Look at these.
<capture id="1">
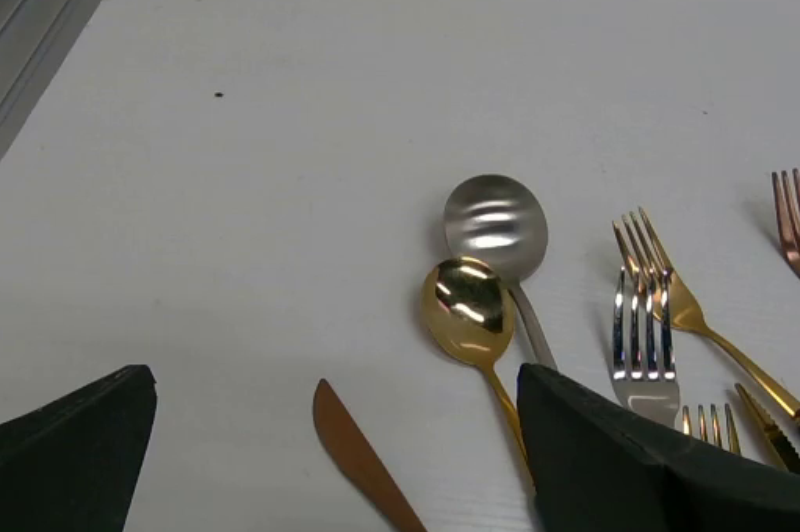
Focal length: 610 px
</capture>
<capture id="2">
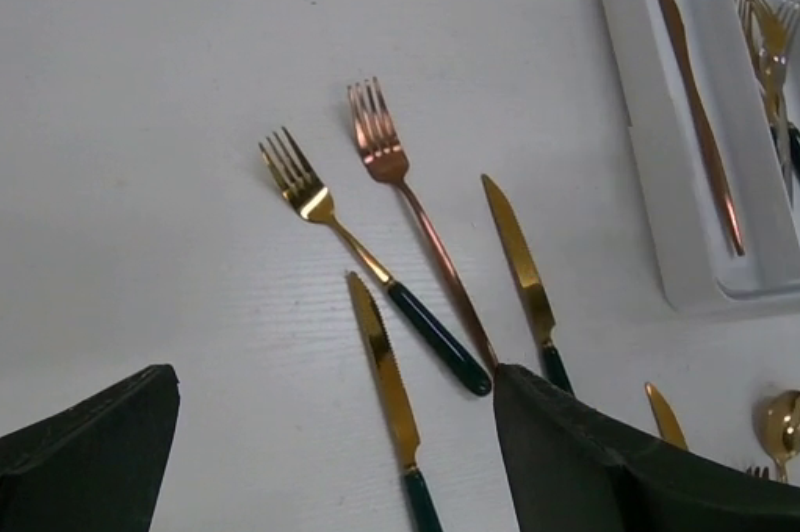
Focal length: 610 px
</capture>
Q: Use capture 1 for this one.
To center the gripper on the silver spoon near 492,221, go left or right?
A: Right.
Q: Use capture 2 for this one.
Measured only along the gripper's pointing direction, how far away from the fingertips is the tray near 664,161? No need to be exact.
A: About 24 centimetres.
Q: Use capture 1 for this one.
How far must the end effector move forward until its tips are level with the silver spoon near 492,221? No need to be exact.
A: About 12 centimetres.
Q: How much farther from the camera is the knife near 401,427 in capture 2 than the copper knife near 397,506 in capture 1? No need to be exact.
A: 12 centimetres.
